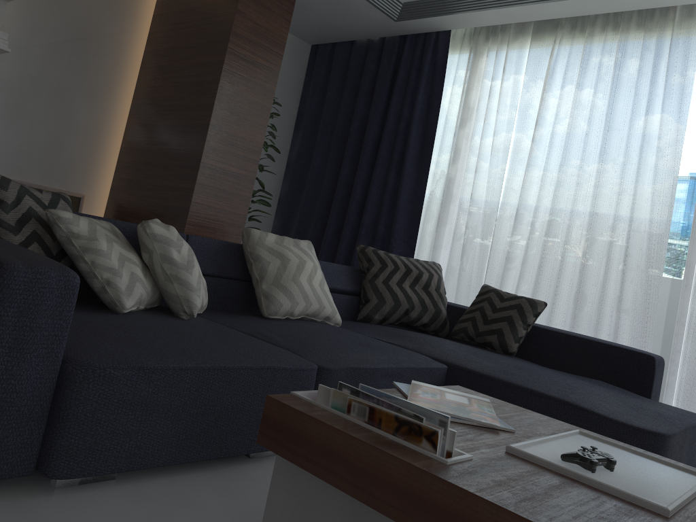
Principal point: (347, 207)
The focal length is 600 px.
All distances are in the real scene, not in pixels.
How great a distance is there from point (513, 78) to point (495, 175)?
725 mm

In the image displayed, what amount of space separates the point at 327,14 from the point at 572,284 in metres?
2.83

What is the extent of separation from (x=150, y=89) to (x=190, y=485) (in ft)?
11.0

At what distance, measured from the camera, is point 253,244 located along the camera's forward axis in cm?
275

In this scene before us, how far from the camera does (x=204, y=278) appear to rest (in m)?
2.41

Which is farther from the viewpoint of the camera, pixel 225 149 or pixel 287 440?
pixel 225 149

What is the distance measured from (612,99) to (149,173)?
309cm

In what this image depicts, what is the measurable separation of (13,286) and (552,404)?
6.24 feet

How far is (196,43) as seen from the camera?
13.3 ft

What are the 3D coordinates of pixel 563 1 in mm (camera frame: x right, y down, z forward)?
(1395, -1330, 3880)

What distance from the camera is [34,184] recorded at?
4115 millimetres

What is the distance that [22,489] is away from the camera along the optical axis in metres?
1.34

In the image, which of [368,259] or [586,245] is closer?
[368,259]

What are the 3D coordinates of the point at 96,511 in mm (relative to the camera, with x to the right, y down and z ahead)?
(-550, 665, 1314)

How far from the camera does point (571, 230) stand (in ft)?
12.7

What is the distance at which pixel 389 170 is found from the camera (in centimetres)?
484

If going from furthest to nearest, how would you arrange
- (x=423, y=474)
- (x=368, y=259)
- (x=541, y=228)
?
(x=541, y=228), (x=368, y=259), (x=423, y=474)

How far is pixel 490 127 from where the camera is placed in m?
4.42

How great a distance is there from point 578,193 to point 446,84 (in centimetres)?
141

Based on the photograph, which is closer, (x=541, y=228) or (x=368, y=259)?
(x=368, y=259)

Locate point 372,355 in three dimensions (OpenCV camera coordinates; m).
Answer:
(0.09, 0.57, 2.31)

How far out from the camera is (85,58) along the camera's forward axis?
430cm

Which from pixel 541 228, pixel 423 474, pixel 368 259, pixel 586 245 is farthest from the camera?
pixel 541 228
